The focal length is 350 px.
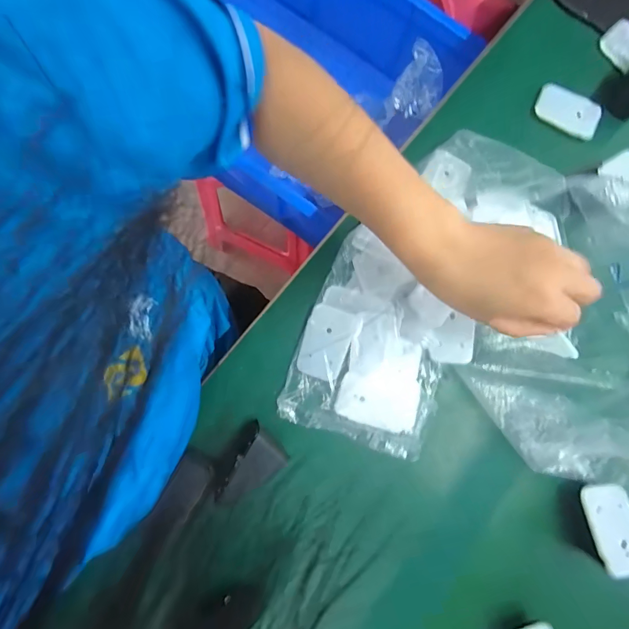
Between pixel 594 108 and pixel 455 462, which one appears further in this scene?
pixel 594 108

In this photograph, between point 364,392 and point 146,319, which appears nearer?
point 146,319

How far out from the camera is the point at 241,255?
3.627 feet

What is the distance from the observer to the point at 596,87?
40.0 cm

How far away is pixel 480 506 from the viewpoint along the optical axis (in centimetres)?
33.3

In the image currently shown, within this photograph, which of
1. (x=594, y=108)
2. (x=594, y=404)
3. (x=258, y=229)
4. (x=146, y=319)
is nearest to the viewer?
(x=146, y=319)

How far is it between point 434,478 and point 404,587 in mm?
111

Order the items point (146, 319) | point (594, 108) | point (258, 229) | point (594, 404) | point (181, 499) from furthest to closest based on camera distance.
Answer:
point (258, 229), point (594, 108), point (594, 404), point (181, 499), point (146, 319)

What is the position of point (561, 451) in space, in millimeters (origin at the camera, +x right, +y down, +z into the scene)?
(229, 126, 323)

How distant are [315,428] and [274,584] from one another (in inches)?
5.22

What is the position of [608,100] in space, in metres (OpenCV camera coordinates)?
(0.337, -0.244, 0.400)

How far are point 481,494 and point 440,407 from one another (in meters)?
0.087

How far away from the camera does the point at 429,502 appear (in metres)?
0.336

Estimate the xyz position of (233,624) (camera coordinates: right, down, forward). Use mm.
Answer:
(-65, 250, 282)

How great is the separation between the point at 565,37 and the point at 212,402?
0.569 meters

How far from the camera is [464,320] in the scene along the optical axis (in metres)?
0.345

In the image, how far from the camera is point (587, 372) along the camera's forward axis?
338 millimetres

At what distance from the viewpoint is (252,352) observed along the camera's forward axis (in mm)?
341

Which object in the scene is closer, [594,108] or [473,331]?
[473,331]

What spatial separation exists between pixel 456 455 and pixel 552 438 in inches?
3.55

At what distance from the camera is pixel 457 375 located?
1.138 ft

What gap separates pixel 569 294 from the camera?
0.228 metres

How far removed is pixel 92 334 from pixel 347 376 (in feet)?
0.713
